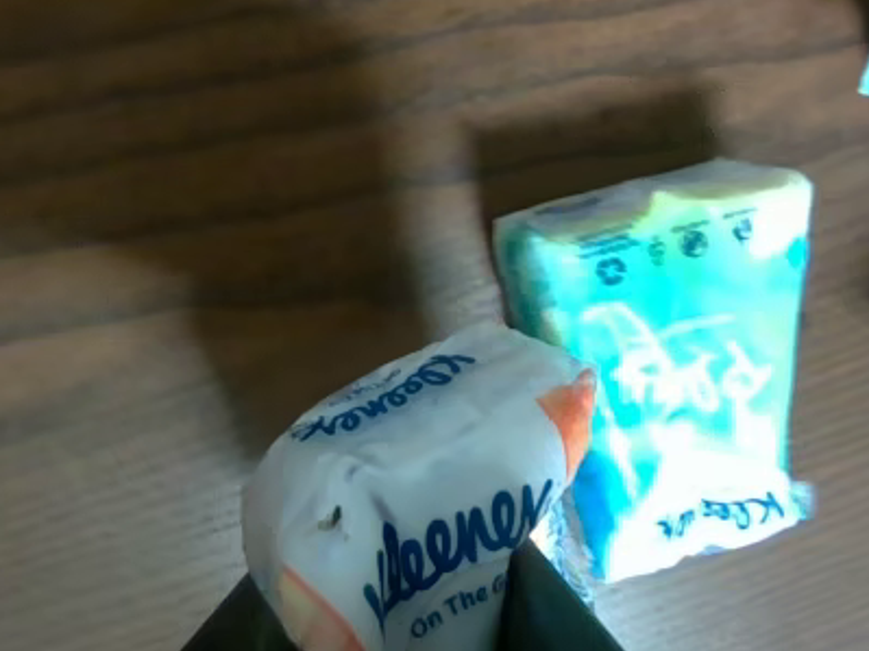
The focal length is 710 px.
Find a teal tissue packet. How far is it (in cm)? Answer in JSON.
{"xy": [652, 266], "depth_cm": 11.8}
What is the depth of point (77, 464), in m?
0.14
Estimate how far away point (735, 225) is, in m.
0.12
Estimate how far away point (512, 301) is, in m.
0.14
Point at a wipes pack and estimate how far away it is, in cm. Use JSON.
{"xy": [410, 482], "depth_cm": 7.2}
